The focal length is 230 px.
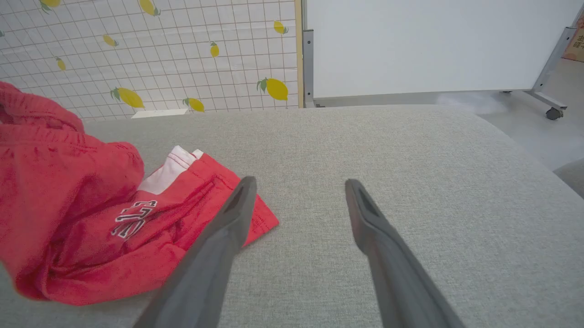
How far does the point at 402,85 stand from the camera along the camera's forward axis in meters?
1.054

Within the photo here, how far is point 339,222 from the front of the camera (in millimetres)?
210

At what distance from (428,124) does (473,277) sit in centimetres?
24.3

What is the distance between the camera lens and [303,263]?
18.4cm

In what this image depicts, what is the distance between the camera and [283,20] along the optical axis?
72.4cm

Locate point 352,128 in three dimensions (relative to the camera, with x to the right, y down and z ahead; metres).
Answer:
(0.091, -0.052, 0.341)

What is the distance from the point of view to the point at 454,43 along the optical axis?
0.934 metres

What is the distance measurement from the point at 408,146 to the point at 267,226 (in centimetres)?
21.7

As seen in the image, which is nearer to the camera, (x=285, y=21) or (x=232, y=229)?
(x=232, y=229)

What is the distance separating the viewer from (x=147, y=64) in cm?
80.2

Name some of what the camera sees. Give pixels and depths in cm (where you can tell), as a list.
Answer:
- lemon-print wall (150, 50): 77.2 cm
- garment (91, 218)

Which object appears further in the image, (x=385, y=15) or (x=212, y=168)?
(x=385, y=15)

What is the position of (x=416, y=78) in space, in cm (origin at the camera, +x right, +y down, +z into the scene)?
(57.1, -39.0, 102.9)

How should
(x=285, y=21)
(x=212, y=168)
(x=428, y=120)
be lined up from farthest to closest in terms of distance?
(x=285, y=21) → (x=428, y=120) → (x=212, y=168)

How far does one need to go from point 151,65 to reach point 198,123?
62.6 centimetres

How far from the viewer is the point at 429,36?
0.916m

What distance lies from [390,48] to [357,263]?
40.14 inches

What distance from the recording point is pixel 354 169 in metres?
0.265
